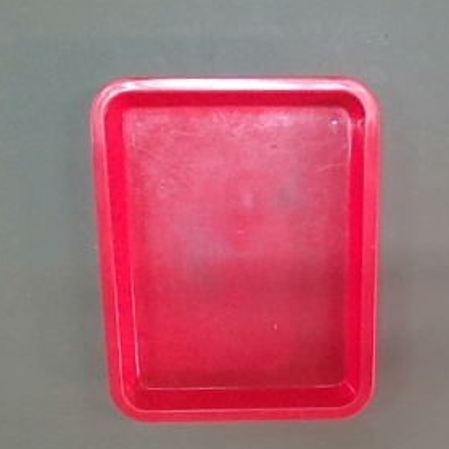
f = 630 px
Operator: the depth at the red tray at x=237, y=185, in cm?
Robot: 60.7 cm from the camera.
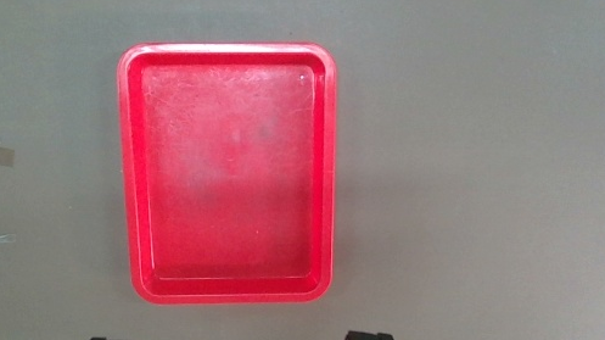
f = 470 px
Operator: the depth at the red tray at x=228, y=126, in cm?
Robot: 60.6 cm from the camera.
